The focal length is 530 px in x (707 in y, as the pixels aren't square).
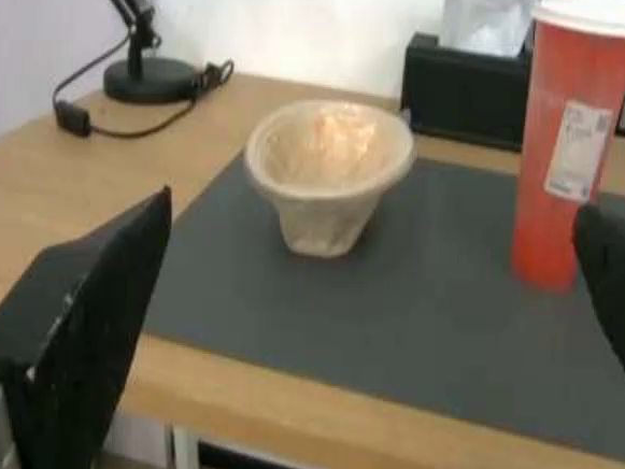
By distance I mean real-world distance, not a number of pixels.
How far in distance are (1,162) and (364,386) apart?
472 mm

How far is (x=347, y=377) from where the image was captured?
1.167ft

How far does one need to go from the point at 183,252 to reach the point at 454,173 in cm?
35.1

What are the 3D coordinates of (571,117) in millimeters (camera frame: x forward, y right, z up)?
(396, 201, 68)

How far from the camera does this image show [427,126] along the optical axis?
29.66 inches

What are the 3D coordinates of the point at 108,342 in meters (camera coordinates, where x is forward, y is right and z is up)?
(0.100, -0.038, -0.015)

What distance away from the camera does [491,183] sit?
631 millimetres

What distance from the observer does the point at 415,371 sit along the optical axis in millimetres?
363

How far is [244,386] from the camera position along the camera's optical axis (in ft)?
1.14

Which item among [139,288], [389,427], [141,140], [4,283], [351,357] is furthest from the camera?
[141,140]

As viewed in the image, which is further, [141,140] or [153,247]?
[141,140]

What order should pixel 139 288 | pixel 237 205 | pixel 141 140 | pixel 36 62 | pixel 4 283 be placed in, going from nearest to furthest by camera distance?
pixel 139 288, pixel 4 283, pixel 237 205, pixel 141 140, pixel 36 62

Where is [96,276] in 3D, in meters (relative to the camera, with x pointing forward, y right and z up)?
(0.095, -0.039, -0.006)

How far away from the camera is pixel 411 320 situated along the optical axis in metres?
0.41

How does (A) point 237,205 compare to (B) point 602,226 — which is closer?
(B) point 602,226

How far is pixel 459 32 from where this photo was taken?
29.71 inches

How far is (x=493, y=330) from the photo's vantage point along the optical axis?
1.325 feet

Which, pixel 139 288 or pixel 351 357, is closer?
pixel 139 288

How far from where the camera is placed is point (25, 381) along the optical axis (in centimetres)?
7.7

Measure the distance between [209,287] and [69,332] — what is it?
0.34 metres

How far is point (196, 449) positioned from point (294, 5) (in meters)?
0.82

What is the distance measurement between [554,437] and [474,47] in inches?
21.11
